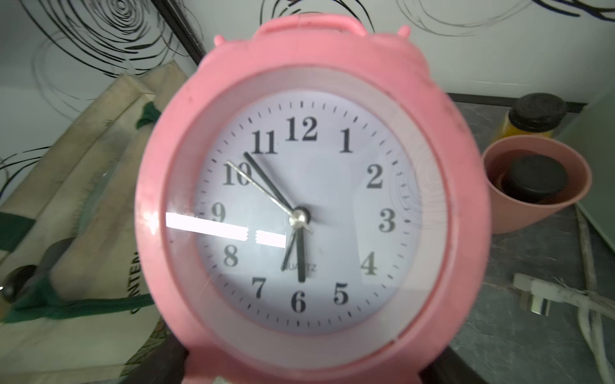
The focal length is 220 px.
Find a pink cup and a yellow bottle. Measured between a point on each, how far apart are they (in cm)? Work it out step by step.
Pink cup: pixel (522, 216), depth ~ 21.2 cm
Yellow bottle: pixel (532, 116), depth ~ 23.0 cm
Gap across the image ~ 10.3 cm
Depth gap = 23.0 - 21.2 = 1.8 cm
Straight-line distance = sqrt(gap across the image**2 + depth gap**2) = sqrt(10.3**2 + 1.8**2) = 10.5 cm
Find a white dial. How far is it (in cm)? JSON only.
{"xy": [336, 208], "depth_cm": 7.3}
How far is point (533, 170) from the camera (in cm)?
20.3
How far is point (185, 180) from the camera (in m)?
0.073
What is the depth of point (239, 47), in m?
0.065
